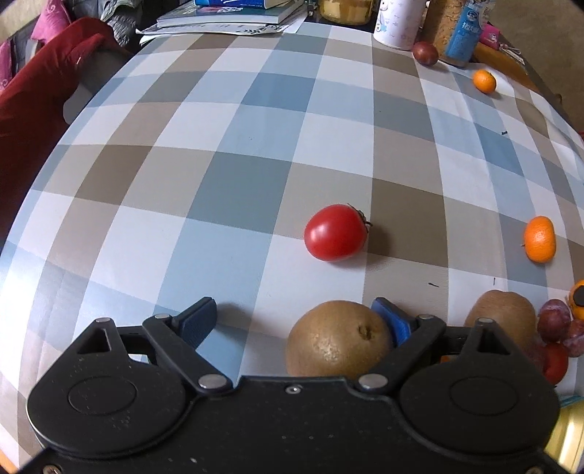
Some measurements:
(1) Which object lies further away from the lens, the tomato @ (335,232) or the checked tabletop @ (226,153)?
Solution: My answer is the checked tabletop.
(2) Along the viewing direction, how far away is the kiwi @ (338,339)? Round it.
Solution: 11 centimeters, roughly.
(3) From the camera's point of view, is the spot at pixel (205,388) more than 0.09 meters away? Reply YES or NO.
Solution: NO
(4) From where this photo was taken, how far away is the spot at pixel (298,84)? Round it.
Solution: It's about 26 centimeters away.
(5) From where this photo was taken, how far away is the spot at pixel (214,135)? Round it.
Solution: The depth is 22 centimeters.
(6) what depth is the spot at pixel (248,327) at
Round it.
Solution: Roughly 16 centimeters.
